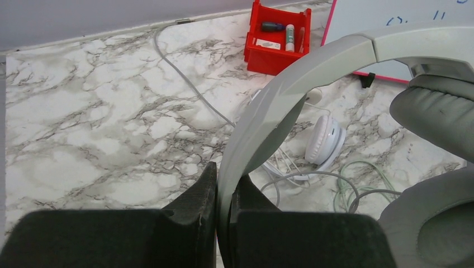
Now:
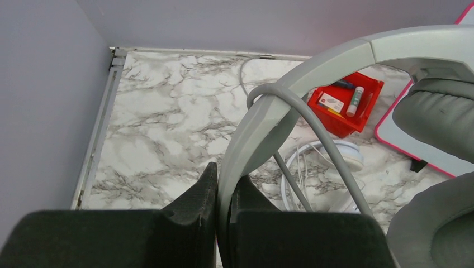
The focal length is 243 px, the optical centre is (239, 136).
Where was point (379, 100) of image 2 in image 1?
[312, 34]
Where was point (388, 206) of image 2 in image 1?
[356, 128]
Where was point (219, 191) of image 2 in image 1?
on the gripper
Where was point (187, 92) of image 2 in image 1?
[104, 80]
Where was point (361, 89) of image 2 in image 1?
[291, 26]
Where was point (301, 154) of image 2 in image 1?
hidden
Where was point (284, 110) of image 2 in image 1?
moved
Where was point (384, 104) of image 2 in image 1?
[316, 36]
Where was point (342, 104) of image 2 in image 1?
[278, 45]
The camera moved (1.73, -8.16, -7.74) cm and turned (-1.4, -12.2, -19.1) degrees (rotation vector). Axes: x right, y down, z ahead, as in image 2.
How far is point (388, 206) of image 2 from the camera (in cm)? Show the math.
Same point in image 1: (356, 128)
Lens distortion: small
Without the rotation = (356, 128) rotated by (1.4, 12.2, 19.1) degrees = (424, 174)
Shift in x = 424 − 388 = 36 px
Pixels from centre = 424 − 239 = 185 px
Depth = (focal length × move right − pixels from centre × move ahead) / shift = (243 × 1.73 − 185 × (-7.74)) / 36 = (420.39 − (-1431.9)) / 36 = 1852.29 / 36 = 51.5 cm
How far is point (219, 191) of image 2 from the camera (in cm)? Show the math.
Same point in image 1: it moves with the camera, so can't triangulate
Estimated depth ≈ 9.7 cm
